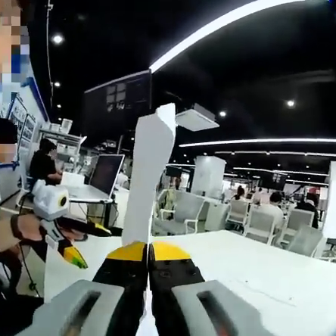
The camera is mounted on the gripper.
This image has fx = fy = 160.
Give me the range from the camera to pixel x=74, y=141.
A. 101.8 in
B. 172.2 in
B. 172.2 in
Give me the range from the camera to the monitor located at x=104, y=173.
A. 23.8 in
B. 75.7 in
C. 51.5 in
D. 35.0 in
D. 35.0 in
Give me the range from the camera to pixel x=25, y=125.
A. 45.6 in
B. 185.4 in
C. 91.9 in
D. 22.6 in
C. 91.9 in
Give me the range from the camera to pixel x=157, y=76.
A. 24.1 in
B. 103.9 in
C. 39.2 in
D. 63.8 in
B. 103.9 in
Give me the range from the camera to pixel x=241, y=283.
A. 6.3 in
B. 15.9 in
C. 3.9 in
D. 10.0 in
B. 15.9 in
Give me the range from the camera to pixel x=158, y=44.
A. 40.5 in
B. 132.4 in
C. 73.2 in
C. 73.2 in
